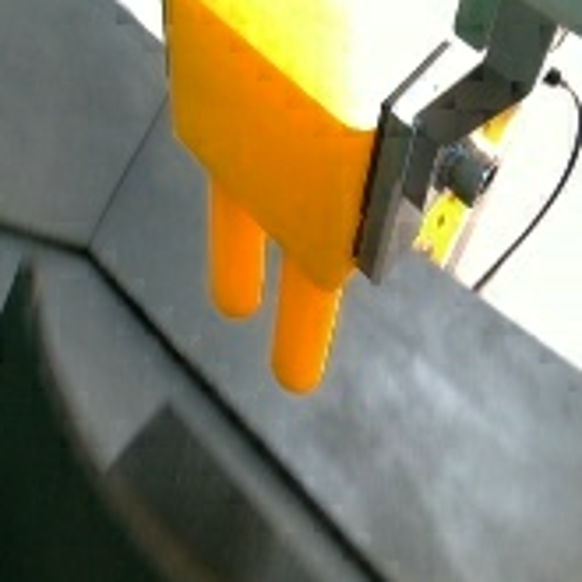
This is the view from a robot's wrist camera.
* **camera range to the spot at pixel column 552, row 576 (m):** 0.335
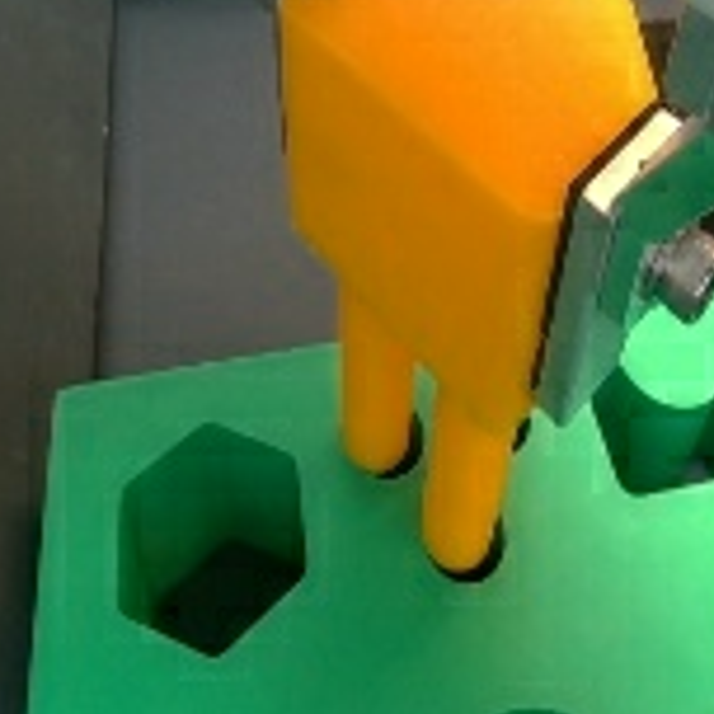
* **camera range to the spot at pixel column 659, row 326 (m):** 0.231
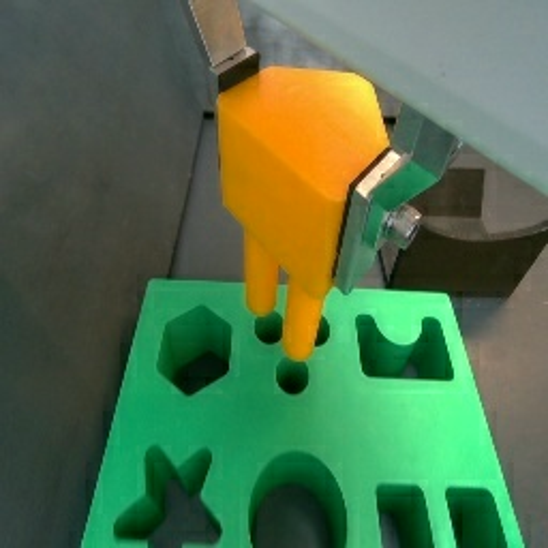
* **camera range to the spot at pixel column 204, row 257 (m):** 0.335
